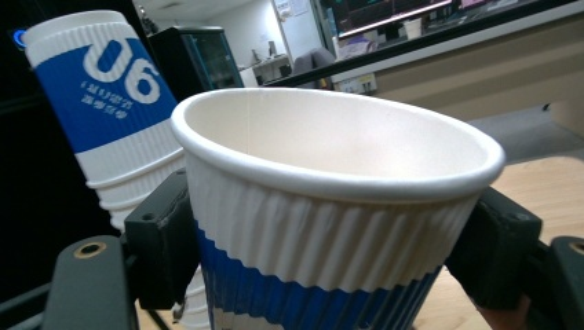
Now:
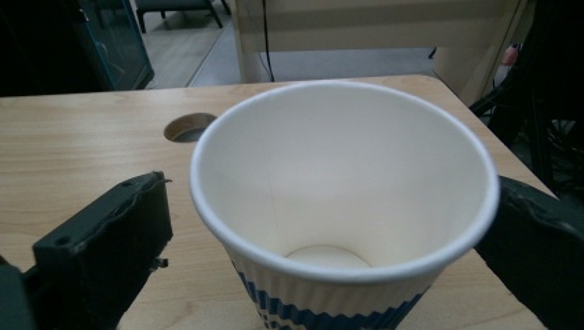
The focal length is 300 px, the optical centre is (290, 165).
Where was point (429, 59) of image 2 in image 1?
[544, 112]
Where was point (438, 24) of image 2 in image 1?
[546, 82]
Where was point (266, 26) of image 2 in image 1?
hidden
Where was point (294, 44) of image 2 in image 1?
hidden
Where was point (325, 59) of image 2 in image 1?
hidden
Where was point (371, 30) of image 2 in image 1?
[473, 104]
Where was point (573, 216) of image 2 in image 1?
on the gripper
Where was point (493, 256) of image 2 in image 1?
on the gripper
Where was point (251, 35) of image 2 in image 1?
hidden
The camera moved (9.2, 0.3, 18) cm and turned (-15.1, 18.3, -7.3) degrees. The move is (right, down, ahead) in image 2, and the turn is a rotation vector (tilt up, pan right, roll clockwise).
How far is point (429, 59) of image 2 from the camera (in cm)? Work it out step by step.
In image 1: (544, 112)
Lens distortion: small
Corrected for the turn = (544, 112) rotated by (15.1, -18.3, 7.3) degrees = (429, 67)
Disparity in y = 67 - 59 = 8 px, too small to triangulate
Depth ≈ 208.0 cm
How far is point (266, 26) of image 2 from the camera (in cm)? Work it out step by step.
In image 1: hidden, so can't triangulate
Depth ≈ 126.5 cm
